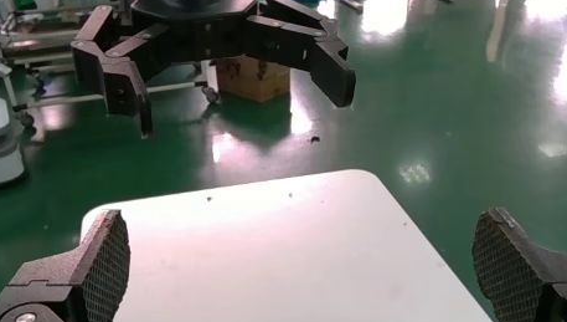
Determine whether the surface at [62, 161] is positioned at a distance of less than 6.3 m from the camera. Yes.
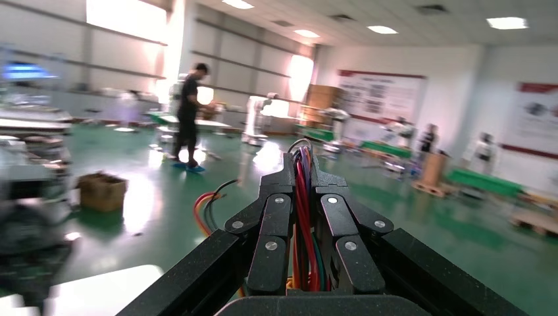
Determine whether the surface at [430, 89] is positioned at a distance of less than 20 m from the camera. Yes.
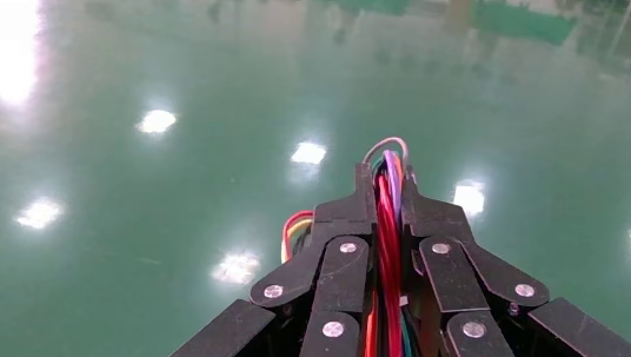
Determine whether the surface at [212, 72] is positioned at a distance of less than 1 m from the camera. No.
